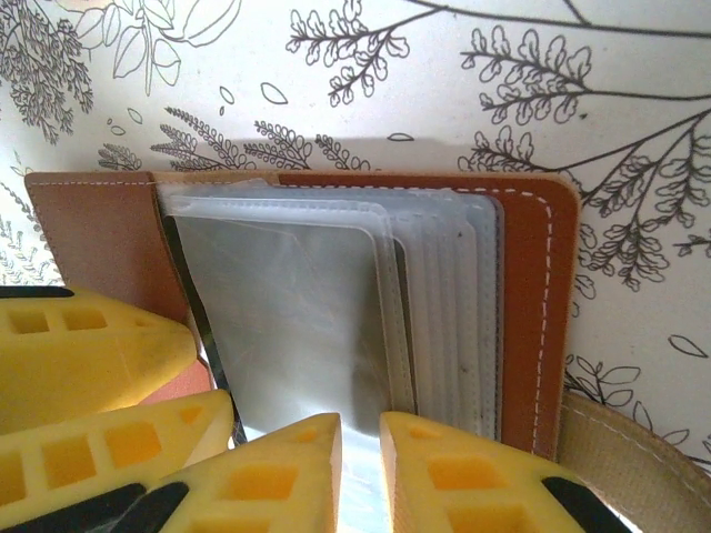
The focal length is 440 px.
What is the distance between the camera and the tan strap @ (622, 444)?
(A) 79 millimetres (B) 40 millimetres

(A) 79 millimetres

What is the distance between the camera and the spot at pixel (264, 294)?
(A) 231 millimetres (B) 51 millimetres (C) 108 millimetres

(C) 108 millimetres

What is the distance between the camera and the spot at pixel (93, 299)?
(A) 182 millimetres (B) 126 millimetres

(B) 126 millimetres

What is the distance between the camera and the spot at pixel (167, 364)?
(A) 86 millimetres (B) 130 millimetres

(B) 130 millimetres

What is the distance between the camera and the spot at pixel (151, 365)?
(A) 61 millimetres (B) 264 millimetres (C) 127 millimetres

(C) 127 millimetres

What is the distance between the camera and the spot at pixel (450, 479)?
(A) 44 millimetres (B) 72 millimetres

(B) 72 millimetres

